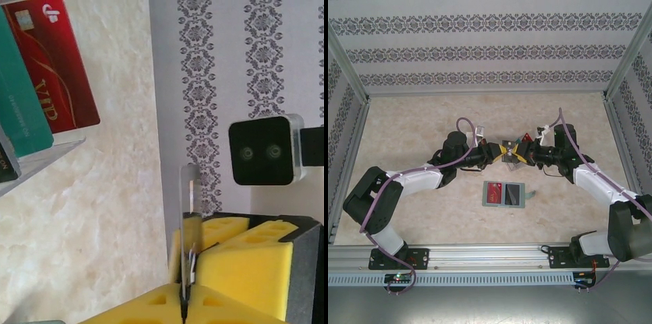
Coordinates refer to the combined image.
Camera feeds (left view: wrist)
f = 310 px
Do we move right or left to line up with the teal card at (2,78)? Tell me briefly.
My answer: left.
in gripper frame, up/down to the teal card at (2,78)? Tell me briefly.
Around 5.2 cm up, I think.
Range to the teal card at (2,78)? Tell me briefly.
Around 18.3 cm.
